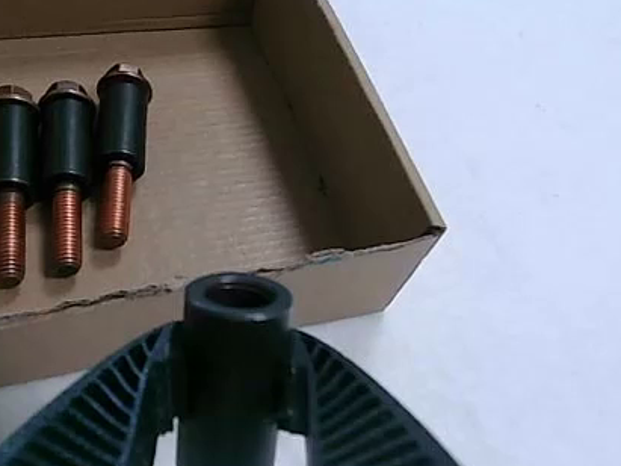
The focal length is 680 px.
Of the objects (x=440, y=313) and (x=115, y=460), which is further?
(x=440, y=313)

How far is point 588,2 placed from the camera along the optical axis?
15.01 inches

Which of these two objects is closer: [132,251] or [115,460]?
[115,460]

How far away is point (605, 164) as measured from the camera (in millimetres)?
309

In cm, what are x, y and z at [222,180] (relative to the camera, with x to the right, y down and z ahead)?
(-3.3, -2.0, 25.4)

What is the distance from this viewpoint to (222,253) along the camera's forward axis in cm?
23.6

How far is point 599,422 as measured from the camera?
234 millimetres

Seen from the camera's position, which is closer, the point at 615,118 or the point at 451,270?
the point at 451,270

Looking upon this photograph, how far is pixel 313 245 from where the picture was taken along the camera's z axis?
246mm

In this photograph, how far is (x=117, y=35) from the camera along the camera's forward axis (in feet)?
0.929

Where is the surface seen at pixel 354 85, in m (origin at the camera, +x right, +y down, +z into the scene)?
(0.015, -0.050, 0.234)

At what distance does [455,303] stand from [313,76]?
9.9 cm

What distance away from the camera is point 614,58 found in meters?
0.357

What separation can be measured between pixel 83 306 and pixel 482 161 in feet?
0.614

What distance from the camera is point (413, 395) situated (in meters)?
0.224

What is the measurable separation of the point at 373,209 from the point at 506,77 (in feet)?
0.450

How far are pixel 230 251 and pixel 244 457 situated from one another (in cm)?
11.6
